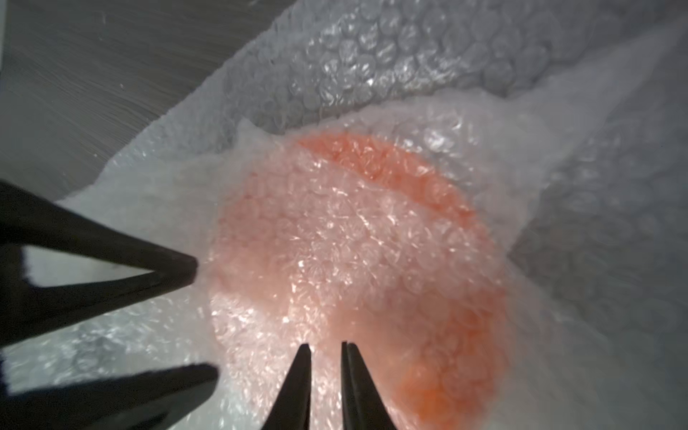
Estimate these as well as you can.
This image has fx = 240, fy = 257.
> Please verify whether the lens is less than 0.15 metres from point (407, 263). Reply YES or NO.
YES
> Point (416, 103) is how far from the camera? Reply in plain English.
0.107 metres or so.
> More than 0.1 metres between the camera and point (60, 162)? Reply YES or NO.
YES
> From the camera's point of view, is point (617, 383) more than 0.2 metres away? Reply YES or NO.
NO
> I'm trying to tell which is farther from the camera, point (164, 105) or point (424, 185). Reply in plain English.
Probably point (164, 105).
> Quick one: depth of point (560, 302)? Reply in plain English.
The camera is 0.097 metres from point (560, 302).
